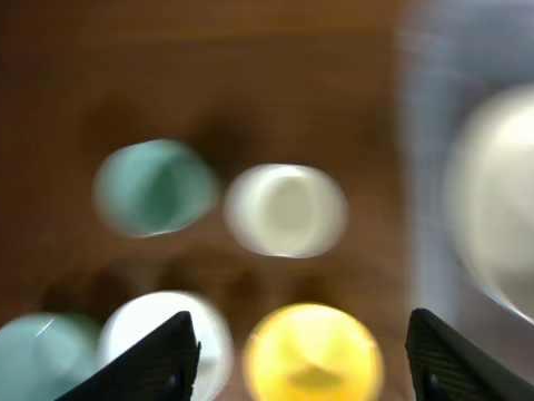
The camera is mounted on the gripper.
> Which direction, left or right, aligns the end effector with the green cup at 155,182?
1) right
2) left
2)
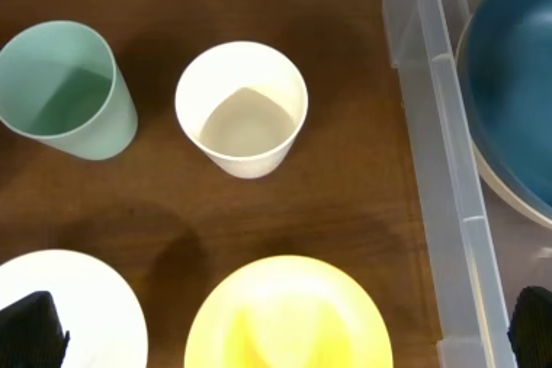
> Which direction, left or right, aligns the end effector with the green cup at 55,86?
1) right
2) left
2)
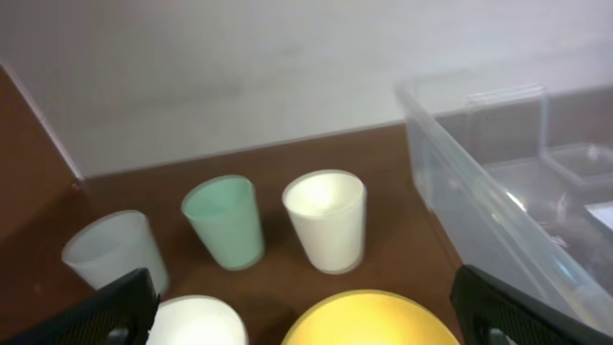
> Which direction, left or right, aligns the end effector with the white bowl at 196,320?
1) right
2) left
2)
